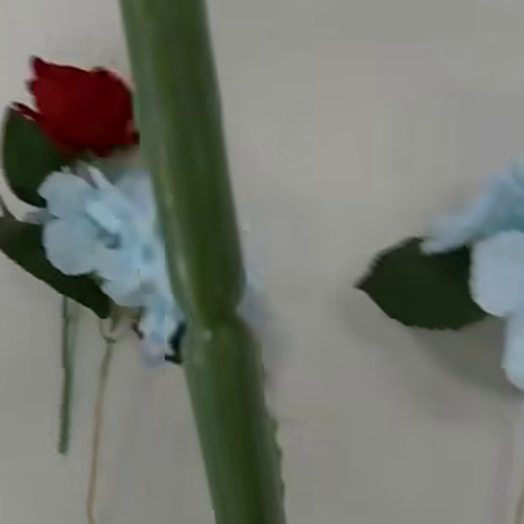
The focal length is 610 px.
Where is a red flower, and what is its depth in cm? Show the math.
Position in the image: (101, 112)
Edge pixels: (71, 154), (85, 70)
Apparent span = sqrt((85 - 71)^2 + (154 - 70)^2) = 85 px
Actual span: about 6.0 cm
Distance = focal length * actual span / apparent span = 610 * 6.0 / 85 = 43.1 cm
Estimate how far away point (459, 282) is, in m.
0.31
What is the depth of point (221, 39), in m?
0.44
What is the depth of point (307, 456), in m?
0.41
